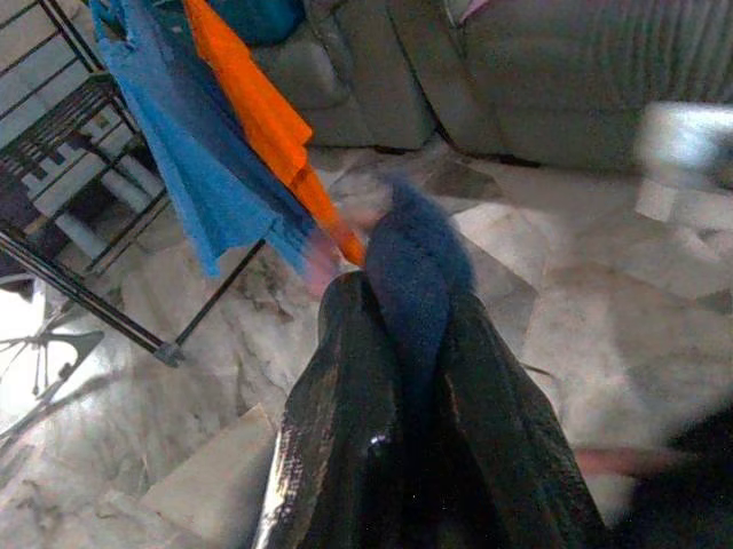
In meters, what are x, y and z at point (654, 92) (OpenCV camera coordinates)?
(0.477, -0.303, 0.765)

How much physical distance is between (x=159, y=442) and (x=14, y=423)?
23.06 inches

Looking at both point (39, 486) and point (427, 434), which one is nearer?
point (427, 434)

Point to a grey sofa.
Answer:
[550, 80]

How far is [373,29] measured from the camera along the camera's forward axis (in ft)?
3.351

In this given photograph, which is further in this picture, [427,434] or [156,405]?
[156,405]

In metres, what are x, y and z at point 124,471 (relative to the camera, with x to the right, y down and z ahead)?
(-0.564, 0.459, 1.054)

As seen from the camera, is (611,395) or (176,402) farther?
(176,402)

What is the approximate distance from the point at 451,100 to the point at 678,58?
1.515 feet

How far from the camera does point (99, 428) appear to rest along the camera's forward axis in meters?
1.183

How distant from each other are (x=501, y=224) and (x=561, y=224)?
12.9cm

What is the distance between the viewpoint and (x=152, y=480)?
1.004 meters

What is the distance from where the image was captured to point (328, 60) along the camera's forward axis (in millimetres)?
1130

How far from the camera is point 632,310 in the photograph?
832mm

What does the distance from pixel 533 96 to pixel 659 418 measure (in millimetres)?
613

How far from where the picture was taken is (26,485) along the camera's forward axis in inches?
45.75

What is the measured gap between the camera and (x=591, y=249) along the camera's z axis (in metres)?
0.922

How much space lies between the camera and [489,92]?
954 millimetres
